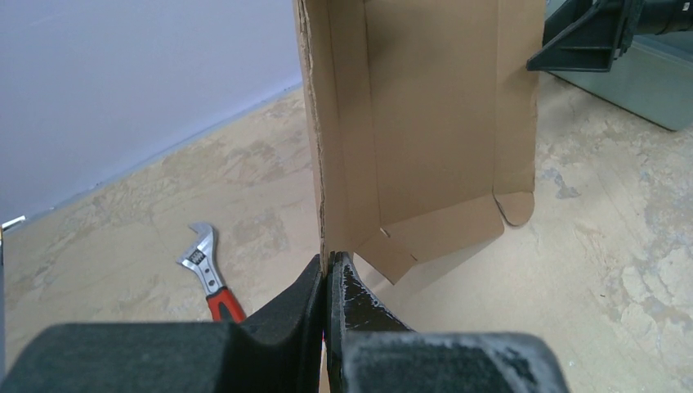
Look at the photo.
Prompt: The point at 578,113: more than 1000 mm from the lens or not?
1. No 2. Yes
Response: 1. No

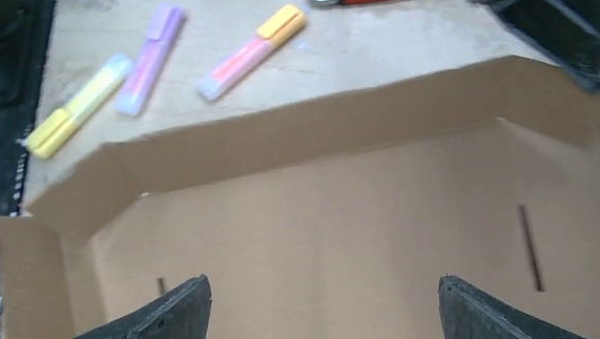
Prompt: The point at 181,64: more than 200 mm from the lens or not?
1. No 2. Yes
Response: 2. Yes

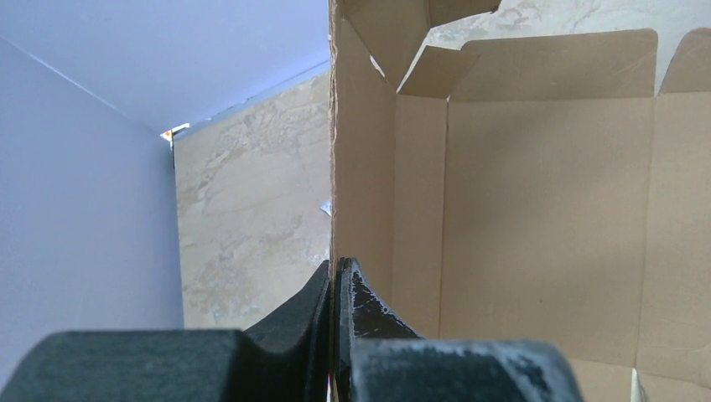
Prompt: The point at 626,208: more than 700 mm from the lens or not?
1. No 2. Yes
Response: 1. No

